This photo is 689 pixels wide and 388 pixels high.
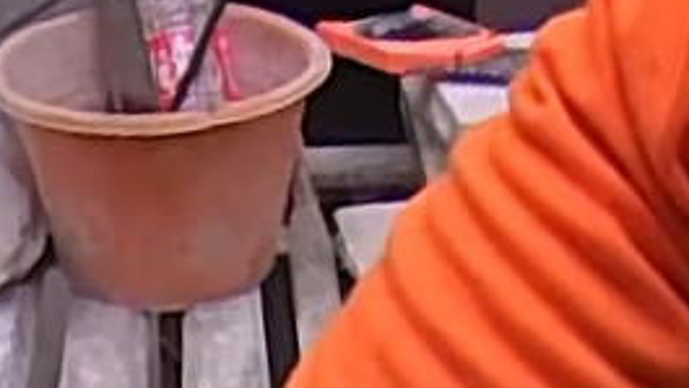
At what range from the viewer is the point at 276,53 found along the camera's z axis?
1.44 meters

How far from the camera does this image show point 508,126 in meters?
0.40

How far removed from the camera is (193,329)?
135.3 cm

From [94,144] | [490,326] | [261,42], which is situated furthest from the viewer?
[261,42]

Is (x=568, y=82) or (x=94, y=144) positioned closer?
(x=568, y=82)

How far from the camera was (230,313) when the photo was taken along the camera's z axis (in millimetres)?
1367

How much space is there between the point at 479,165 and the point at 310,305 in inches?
39.10

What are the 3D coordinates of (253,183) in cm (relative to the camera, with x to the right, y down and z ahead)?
(-7.6, -0.9, 139.0)

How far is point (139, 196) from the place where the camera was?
131.1 cm

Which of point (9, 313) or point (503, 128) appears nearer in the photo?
point (503, 128)

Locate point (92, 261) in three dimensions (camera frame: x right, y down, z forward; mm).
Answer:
(-205, 55, 1353)

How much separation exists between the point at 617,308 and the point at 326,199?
3.872 ft

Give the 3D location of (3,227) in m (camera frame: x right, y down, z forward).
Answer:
(-0.277, 0.028, 1.351)

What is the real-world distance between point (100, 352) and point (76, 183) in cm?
13.3

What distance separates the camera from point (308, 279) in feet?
4.70

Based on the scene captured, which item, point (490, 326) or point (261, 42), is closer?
point (490, 326)

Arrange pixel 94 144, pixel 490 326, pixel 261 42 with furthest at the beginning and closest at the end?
1. pixel 261 42
2. pixel 94 144
3. pixel 490 326

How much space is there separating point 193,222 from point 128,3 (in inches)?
8.30

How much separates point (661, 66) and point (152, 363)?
39.21 inches

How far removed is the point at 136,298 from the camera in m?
1.37

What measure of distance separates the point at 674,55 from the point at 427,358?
0.287 feet

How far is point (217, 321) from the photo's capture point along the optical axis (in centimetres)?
135.8

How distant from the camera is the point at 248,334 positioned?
1343 millimetres
